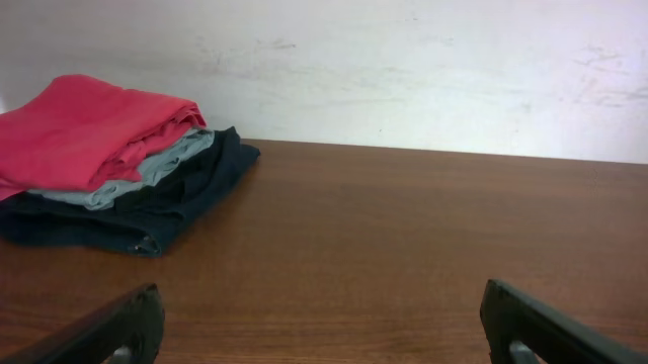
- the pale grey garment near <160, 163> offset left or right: left 20.1 cm
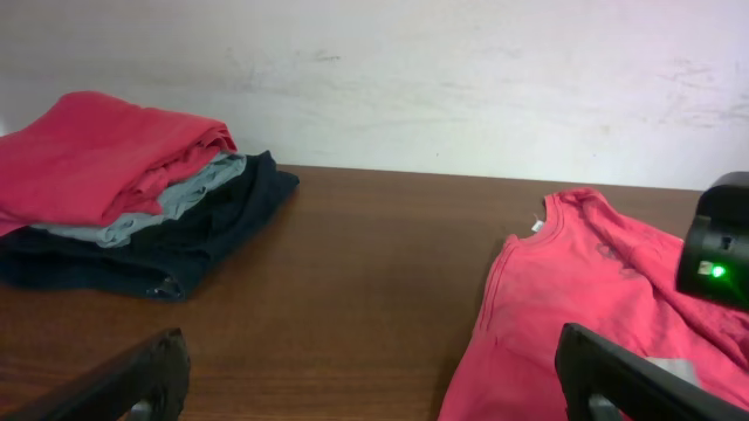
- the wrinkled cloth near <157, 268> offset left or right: left 19.4 cm
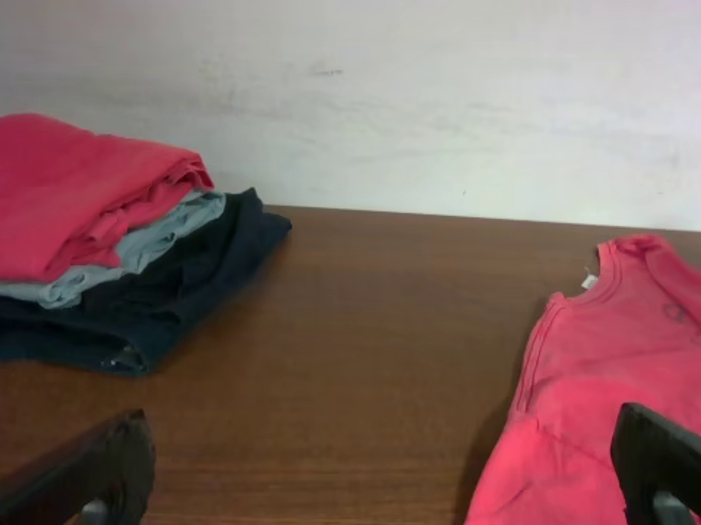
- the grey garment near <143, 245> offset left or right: left 20.6 cm
